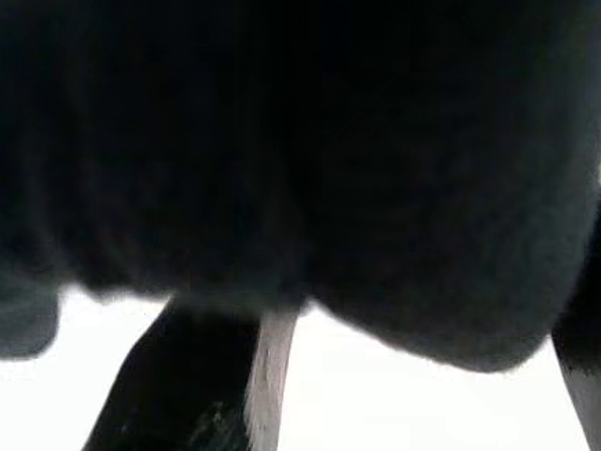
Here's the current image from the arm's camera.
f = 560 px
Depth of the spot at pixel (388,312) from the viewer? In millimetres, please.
60 mm
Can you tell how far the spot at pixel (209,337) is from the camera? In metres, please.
0.064 m
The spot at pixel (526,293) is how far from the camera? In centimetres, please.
6.1 cm
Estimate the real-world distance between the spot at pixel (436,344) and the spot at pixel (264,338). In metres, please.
0.020 m
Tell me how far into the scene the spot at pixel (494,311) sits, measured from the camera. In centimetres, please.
6.1 cm
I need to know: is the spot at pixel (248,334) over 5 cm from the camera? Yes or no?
yes
